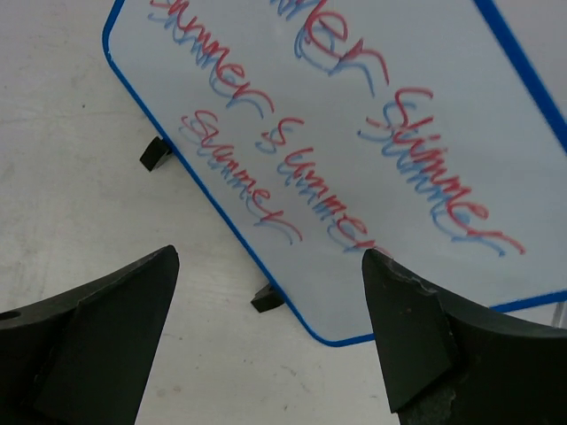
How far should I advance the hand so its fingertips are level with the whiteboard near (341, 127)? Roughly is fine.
~8 cm

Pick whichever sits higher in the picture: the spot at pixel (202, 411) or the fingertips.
the fingertips

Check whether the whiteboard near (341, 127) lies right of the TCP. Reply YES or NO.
YES

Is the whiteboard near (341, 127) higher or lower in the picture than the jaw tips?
higher

